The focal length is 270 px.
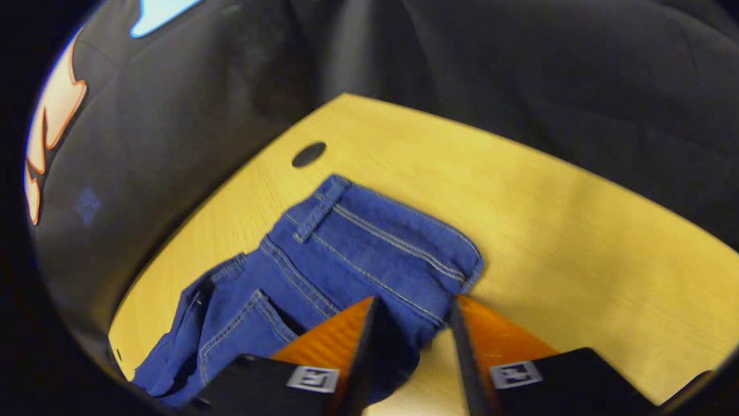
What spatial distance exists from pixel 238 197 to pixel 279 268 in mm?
187

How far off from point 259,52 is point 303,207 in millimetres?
309

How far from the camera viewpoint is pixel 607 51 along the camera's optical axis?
207 millimetres

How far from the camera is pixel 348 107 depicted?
39.1 cm

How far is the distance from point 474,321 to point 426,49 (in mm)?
603

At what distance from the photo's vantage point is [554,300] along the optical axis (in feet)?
0.408

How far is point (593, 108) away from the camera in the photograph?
0.300m

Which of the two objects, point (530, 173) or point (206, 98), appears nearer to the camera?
point (530, 173)

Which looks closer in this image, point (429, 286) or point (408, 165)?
point (429, 286)

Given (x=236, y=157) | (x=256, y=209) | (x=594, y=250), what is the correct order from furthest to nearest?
1. (x=236, y=157)
2. (x=256, y=209)
3. (x=594, y=250)

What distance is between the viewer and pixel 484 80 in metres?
0.453

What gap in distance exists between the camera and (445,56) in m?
0.472

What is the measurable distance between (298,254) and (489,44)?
551 millimetres

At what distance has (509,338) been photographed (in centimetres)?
7.9

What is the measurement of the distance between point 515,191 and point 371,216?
12.0 cm

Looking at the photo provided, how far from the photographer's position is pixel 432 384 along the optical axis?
0.117 metres

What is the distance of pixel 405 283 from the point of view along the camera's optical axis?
15.5cm

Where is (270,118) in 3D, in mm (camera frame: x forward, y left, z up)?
(401, 178, 170)

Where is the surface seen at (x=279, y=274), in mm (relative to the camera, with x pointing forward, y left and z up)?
(189, 72, -59)

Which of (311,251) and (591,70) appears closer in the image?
(311,251)

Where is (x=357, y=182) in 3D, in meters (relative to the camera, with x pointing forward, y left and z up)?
(0.252, 0.012, 0.028)

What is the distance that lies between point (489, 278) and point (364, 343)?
10.4cm

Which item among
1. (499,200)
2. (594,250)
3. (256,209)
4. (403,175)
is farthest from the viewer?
(256,209)
